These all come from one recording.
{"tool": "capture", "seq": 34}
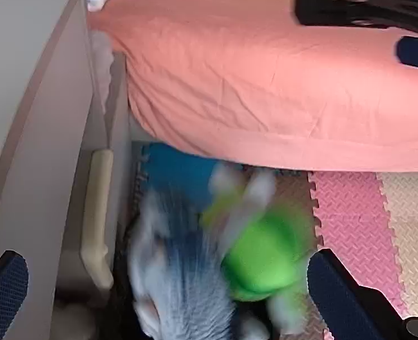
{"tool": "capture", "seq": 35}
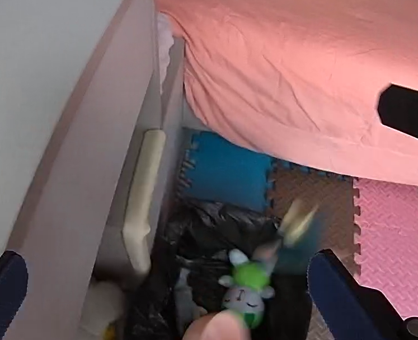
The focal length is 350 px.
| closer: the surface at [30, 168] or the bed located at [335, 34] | The surface at [30, 168] |
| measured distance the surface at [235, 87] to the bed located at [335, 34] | 27.9 centimeters |
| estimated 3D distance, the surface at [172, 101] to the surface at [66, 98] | 50.5 centimeters |
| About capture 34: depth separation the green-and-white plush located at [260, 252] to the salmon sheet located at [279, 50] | 46.4 centimeters |
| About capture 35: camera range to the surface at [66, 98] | 19.6 centimeters |
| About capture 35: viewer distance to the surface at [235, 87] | 82.1 centimeters |
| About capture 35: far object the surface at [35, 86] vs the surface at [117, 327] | The surface at [117, 327] |
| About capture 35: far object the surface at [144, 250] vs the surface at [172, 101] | The surface at [172, 101] |
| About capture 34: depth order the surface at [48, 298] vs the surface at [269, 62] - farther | The surface at [269, 62] |
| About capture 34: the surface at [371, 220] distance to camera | 105.0 centimeters |
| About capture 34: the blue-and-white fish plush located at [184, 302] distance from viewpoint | 24.5 centimeters |
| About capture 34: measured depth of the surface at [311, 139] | 95.7 centimeters |
